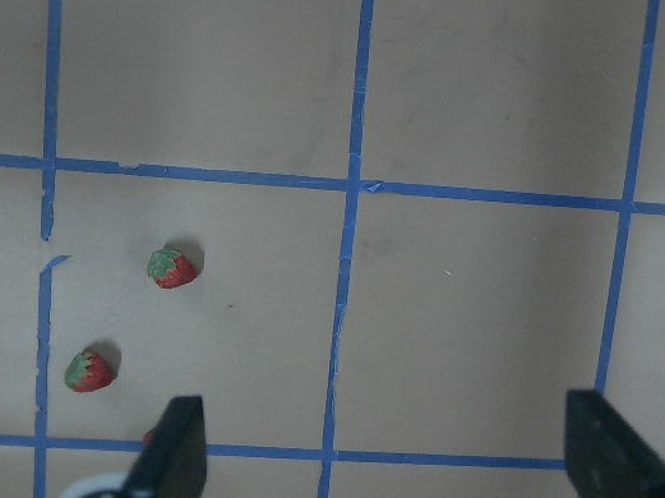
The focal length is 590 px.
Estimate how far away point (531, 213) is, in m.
0.505
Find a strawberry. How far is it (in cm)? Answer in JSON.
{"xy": [171, 268], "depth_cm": 46.1}
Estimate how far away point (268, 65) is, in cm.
47.5
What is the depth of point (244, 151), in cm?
48.2
